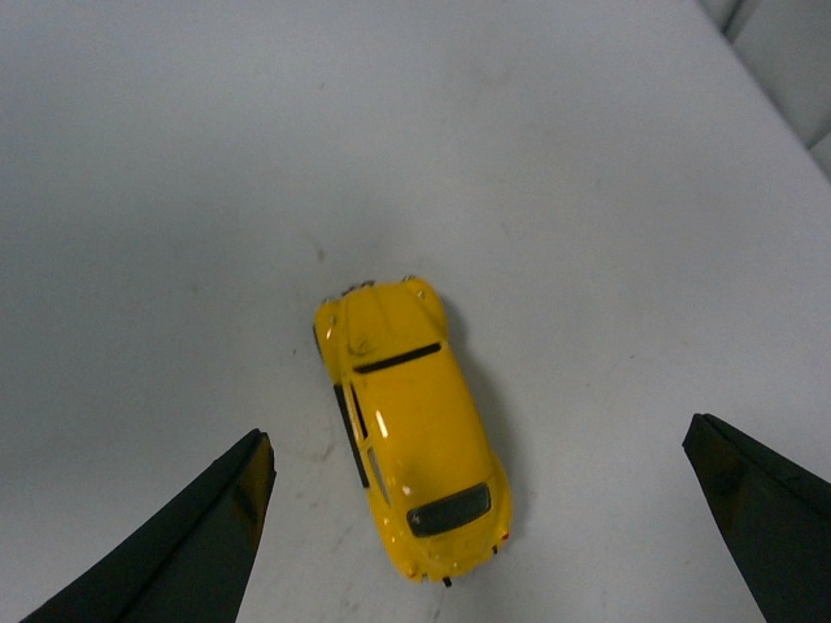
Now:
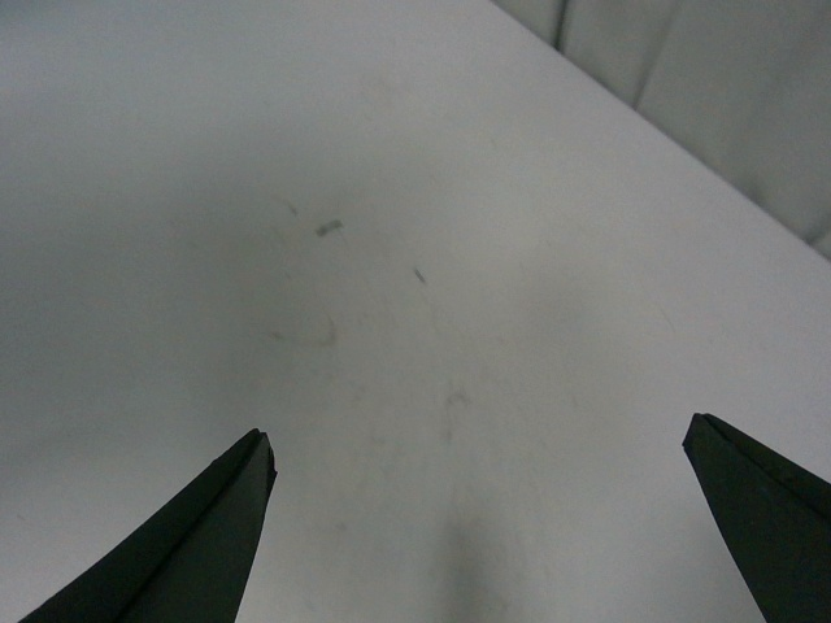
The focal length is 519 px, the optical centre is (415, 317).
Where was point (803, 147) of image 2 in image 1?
out of view
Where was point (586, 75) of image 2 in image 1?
[753, 87]
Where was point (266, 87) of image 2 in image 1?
[325, 59]
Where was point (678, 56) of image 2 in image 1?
out of view
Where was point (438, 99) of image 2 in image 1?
[539, 99]
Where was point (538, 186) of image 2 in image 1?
[641, 257]
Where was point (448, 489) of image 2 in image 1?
out of view
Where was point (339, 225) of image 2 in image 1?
[371, 283]
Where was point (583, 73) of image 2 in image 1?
[750, 82]
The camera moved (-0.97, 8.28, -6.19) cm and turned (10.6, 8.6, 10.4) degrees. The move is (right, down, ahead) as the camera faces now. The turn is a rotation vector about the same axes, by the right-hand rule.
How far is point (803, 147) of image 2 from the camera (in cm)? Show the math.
Match in image 1: out of view, so can't triangulate
Depth by eye ≈ 26.8 cm
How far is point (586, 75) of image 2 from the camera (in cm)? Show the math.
Match in image 1: (753, 87)
Lens distortion: small
Corrected for the turn = (753, 87) rotated by (-10.6, -8.6, -10.4) degrees = (602, 164)
Disparity in y = 164 − 75 = 89 px
Pixels from centre = 164 − 317 = -153 px
Depth = (focal length × move down − pixels from centre × move ahead) / disparity = (519 × 8.28 − (-153) × (-6.19)) / 89 = (4297.32 − 947.07) / 89 = 3350.25 / 89 = 37.6 cm
